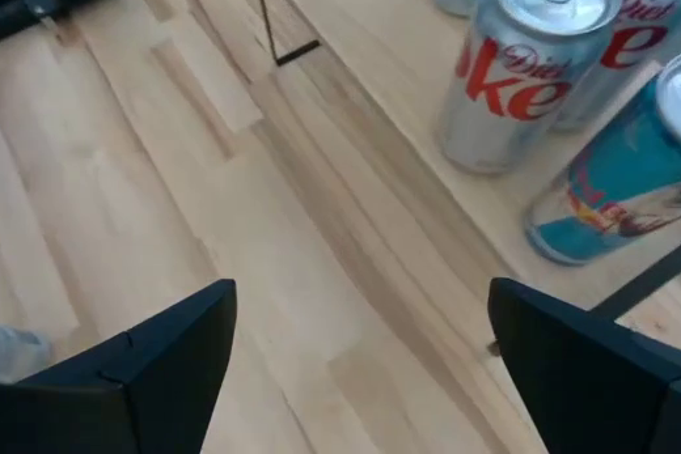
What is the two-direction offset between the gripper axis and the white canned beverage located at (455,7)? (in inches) 3.5 inches to the right and 3.8 inches up
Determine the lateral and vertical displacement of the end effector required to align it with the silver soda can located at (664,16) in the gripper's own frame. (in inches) 6.0 inches to the right and 3.0 inches up
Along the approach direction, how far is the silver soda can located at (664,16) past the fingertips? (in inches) 5.2 inches
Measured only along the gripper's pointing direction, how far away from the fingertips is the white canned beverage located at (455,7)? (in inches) 10.9 inches
